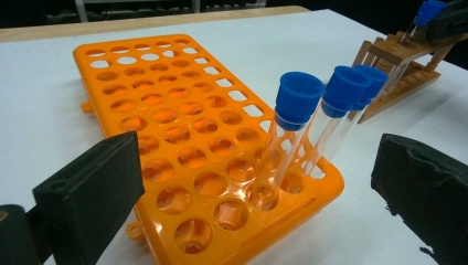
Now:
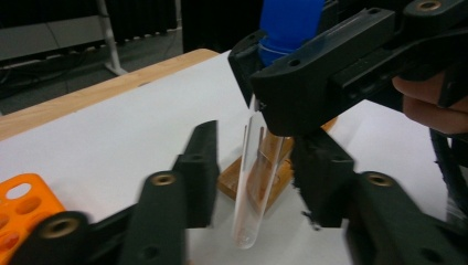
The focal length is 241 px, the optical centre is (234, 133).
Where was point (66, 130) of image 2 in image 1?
[191, 32]
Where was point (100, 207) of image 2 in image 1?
hidden
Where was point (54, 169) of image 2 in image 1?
hidden
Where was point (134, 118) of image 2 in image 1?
[244, 37]
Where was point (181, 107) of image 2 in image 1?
[284, 38]
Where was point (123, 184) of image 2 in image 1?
[239, 74]
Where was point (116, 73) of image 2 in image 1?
hidden
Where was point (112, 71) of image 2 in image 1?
hidden
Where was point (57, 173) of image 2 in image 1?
hidden
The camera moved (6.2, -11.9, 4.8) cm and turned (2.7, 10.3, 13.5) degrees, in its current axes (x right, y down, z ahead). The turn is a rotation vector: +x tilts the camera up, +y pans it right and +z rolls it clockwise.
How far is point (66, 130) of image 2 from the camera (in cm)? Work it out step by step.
Match in image 1: (191, 32)
Lens distortion: small
Without the rotation = (191, 32) rotated by (-2.7, -10.3, -13.5) degrees = (123, 58)
Shift in y = 58 - 130 = -72 px
Pixels from centre = 58 - 133 = -75 px
Depth = (focal length * move down - pixels from centre * move ahead) / shift = (241 * (-11.9) - (-75) * 4.8) / (-72) = (-2867.9 - (-360)) / (-72) = -2507.9 / (-72) = 34.8 cm
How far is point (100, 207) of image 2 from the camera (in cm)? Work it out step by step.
Match in image 1: hidden, so can't triangulate
Estimated depth ≈ 25.7 cm
